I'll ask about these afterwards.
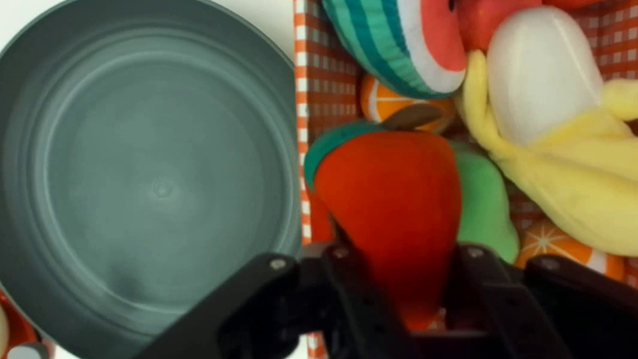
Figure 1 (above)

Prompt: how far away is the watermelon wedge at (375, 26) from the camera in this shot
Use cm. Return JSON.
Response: {"answer_cm": 17.0}

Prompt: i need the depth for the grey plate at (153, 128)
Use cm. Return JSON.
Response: {"answer_cm": 29.5}

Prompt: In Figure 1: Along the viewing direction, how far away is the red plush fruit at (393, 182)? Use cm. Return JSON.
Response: {"answer_cm": 13.7}

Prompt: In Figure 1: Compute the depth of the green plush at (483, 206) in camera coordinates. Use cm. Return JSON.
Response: {"answer_cm": 22.3}

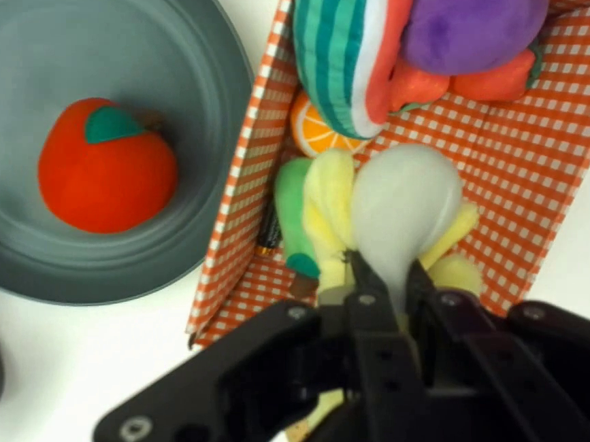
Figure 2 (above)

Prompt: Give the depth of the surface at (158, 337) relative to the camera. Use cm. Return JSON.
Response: {"answer_cm": 39.9}

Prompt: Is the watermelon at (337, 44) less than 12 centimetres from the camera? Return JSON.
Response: {"answer": false}

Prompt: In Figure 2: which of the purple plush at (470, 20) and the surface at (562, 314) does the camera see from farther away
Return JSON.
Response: {"answer": "purple plush at (470, 20)"}

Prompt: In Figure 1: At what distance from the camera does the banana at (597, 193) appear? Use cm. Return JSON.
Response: {"answer_cm": 19.4}

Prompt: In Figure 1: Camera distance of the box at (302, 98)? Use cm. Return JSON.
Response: {"answer_cm": 18.7}

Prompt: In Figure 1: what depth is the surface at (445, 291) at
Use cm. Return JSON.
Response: {"answer_cm": 14.0}

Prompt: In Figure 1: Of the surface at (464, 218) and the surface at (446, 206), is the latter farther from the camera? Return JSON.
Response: {"answer": false}

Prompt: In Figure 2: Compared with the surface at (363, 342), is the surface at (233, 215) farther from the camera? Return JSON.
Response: {"answer": true}

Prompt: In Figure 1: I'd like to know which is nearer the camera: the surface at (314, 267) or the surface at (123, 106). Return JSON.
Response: {"answer": "surface at (314, 267)"}

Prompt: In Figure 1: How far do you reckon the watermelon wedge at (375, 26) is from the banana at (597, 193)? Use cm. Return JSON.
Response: {"answer_cm": 11.9}

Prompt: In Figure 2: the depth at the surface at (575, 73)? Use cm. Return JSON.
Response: {"answer_cm": 28.4}

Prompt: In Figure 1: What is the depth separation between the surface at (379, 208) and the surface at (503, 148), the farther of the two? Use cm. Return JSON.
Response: {"answer_cm": 7.6}

